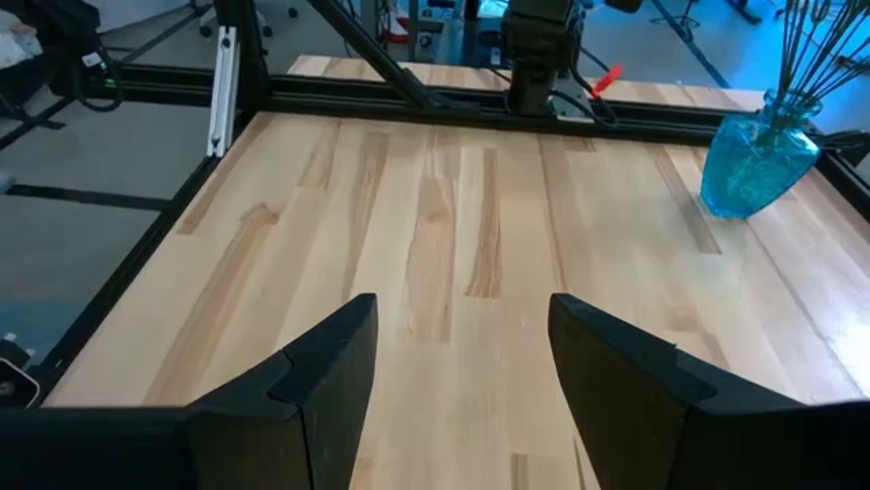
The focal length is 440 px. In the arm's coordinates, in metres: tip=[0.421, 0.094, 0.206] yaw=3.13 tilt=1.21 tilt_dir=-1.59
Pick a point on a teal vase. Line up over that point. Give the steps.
Teal vase: pixel (763, 155)
Going straight down, the gripper lands: below the image
Gap right in the image: about 0.305 m
Gap up in the image: about 0.297 m
Image right, in the arm's axes = (cos(yaw), sin(yaw)) = (cos(3.13), sin(3.13)) = (-1.000, 0.012)
Image up, in the arm's axes = (-sin(yaw), cos(yaw)) = (-0.012, -1.000)
Move = gap right * image right + gap up * image up = 0.305 * (-1.000, 0.012) + 0.297 * (-0.012, -1.000) = (-0.309, -0.293) m
Goal = tip + move = (0.421, 0.094) + (-0.309, -0.293) = (0.112, -0.199) m
Length of the move = sqrt((-0.309)^2 + (-0.293)^2) = 0.426 m
Lined up already (within 0.02 m)? 0.426 >= 0.02, so no
